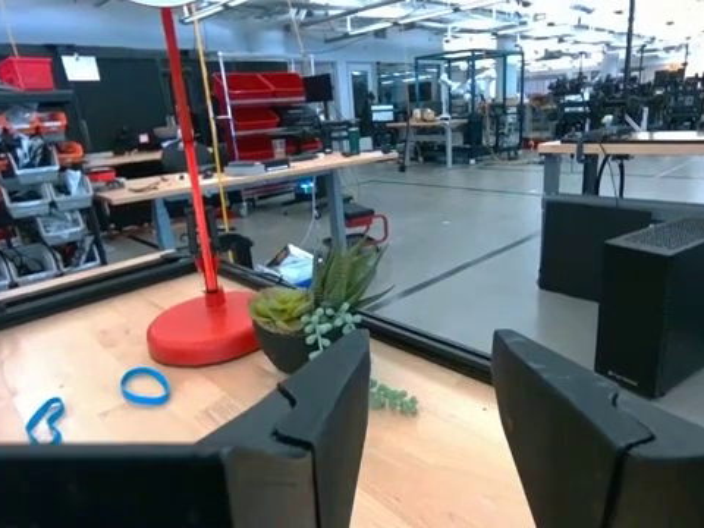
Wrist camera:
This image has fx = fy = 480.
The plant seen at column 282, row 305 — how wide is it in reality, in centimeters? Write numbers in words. Six centimetres
